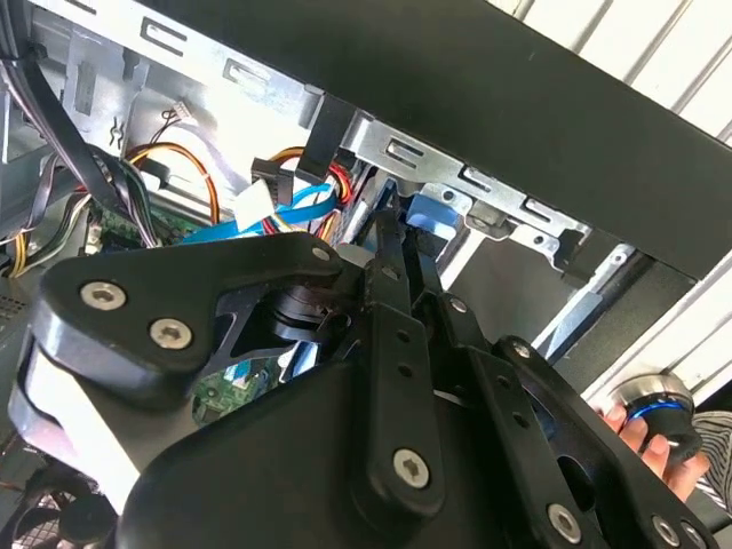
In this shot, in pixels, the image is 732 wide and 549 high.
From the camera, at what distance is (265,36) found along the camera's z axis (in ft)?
0.364

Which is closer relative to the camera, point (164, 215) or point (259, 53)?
point (259, 53)

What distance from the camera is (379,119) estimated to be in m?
0.121

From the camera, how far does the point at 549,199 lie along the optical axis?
13.0 centimetres

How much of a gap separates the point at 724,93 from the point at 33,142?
15.55 inches

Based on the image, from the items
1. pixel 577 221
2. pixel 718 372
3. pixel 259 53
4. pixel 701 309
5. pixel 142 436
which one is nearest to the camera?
pixel 142 436

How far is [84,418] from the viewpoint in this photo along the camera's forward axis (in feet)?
0.212

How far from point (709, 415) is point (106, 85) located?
80.1 cm

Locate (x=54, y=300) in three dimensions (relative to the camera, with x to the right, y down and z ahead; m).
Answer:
(-0.045, 0.004, 0.065)

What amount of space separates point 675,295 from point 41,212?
28.5 centimetres

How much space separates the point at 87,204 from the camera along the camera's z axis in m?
0.303

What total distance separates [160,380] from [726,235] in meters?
0.157

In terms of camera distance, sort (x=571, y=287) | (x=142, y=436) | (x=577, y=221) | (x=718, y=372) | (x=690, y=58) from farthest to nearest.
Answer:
(x=718, y=372), (x=690, y=58), (x=571, y=287), (x=577, y=221), (x=142, y=436)

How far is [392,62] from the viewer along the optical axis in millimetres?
113

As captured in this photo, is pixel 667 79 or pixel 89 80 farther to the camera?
pixel 667 79

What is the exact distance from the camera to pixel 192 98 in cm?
28.4

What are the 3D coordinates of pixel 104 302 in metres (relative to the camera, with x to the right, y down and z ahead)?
(-0.040, 0.005, 0.069)

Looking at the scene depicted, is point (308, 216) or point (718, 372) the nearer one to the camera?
point (308, 216)

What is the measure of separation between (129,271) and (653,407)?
434 millimetres

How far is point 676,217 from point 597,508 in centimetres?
9.0

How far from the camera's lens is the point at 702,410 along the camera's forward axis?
64.1 cm

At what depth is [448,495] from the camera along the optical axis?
0.229 ft

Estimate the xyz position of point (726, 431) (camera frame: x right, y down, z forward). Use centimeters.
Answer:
(50.3, 22.1, 62.2)
